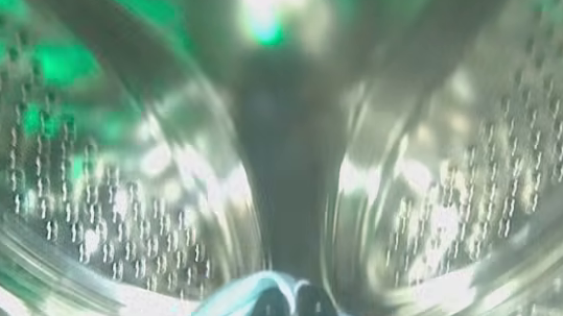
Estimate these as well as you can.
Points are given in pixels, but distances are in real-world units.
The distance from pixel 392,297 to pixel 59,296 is 228 millimeters.
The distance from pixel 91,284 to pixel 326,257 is 163 millimeters.
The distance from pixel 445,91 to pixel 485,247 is 105 millimeters.
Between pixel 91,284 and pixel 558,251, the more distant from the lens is pixel 91,284.
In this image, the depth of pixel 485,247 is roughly 329 millimeters.
